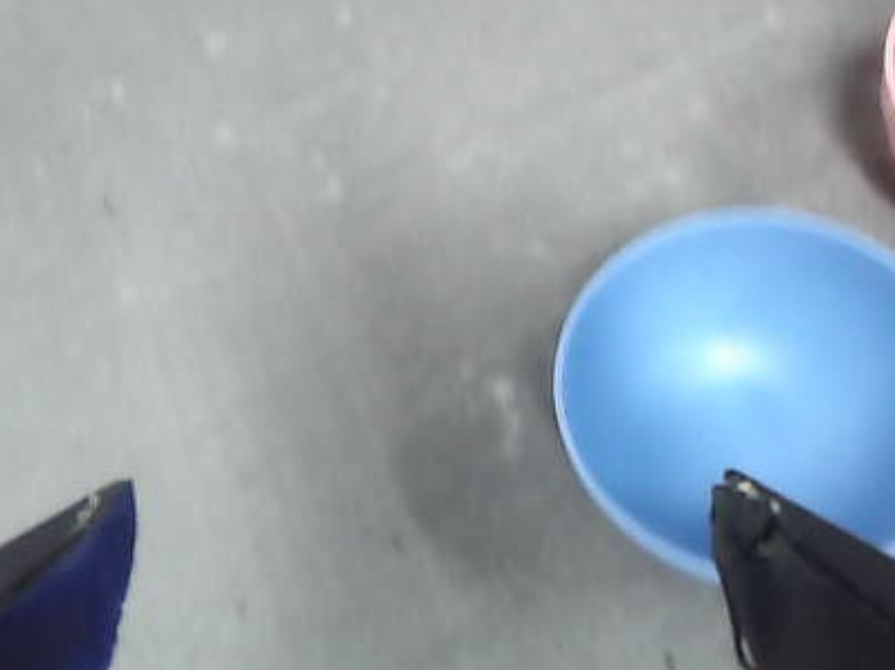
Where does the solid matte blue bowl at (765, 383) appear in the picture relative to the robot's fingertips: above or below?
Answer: above
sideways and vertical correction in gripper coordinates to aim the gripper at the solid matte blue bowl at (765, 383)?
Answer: right by 148 mm; down by 117 mm
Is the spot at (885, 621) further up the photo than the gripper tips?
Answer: no
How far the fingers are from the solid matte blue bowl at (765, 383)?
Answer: 347 mm
